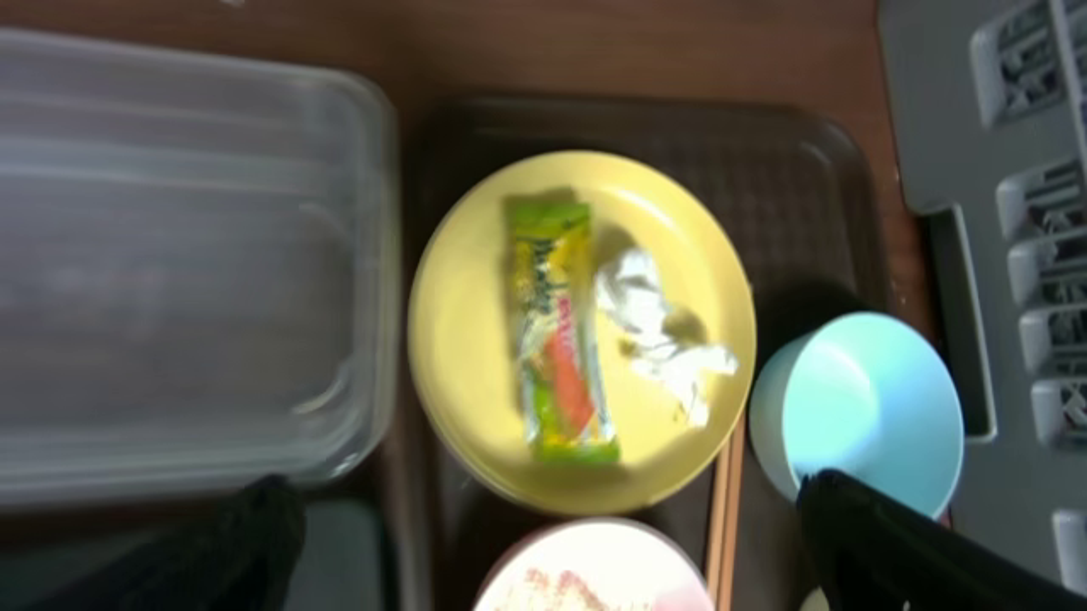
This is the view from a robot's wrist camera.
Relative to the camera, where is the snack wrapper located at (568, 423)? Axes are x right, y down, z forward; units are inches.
(0.4, 2.3, 10.8)
